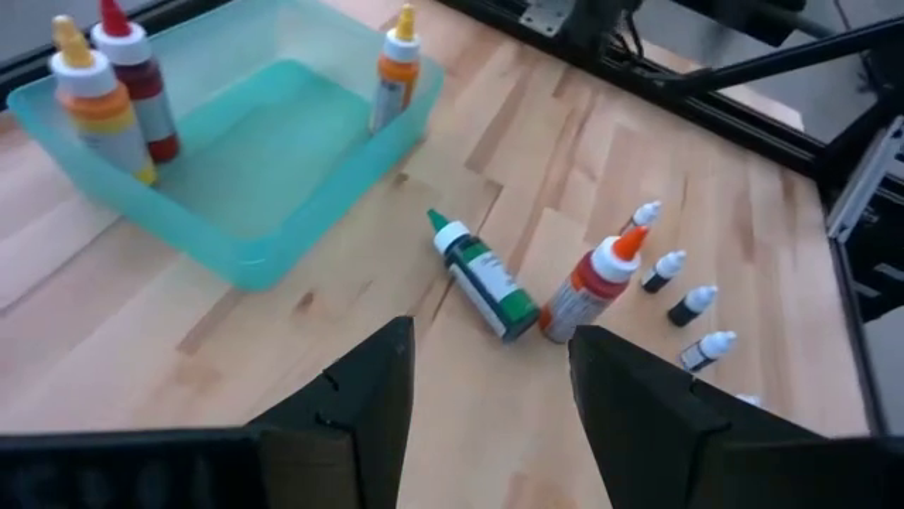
Suppose a bug flipped the camera feed horizontally. Would the red bottle near (x=117, y=36) then show up to the left or right of the green bottle near (x=503, y=303)?
[1] right [2] left
1
If someone at the camera is told to take the leftmost of the two, which do they pick, the red cap near (x=629, y=242) or the red bottle near (x=117, y=36)?
[1] the red bottle [2] the red cap
1
